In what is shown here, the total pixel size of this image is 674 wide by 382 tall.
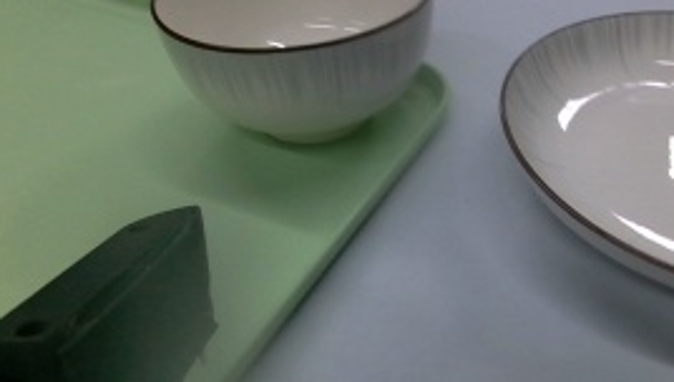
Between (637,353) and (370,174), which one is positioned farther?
(370,174)

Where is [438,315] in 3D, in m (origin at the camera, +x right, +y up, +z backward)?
(0.035, -0.042, -0.180)

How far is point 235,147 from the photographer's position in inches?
10.07

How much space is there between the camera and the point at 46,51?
0.342 meters

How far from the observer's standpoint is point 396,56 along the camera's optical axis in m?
0.204

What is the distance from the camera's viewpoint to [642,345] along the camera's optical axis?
16.1cm

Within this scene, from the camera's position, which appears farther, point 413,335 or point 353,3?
point 353,3

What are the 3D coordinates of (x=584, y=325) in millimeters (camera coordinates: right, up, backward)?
(81, -44, -169)

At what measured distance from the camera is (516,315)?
0.175 meters

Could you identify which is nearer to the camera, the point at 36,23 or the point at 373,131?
the point at 373,131

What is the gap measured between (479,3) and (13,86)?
27.1 centimetres

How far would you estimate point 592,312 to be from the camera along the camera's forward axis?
17.2 cm

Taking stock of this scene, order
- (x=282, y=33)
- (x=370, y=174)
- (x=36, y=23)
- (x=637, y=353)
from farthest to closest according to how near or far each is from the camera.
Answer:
(x=36, y=23) → (x=282, y=33) → (x=370, y=174) → (x=637, y=353)

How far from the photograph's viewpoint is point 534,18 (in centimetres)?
32.3

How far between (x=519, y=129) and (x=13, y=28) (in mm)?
323

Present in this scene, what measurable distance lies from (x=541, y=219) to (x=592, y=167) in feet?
0.122

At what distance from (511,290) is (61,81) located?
0.262 meters

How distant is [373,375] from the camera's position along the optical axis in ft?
0.552

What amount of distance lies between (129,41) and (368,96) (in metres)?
0.194

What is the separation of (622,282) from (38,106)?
0.286m

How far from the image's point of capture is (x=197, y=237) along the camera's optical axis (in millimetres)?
88

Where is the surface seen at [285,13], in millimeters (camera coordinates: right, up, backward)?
(-25, 90, -282)

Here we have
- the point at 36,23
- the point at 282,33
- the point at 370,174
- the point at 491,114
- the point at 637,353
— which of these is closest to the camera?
the point at 637,353
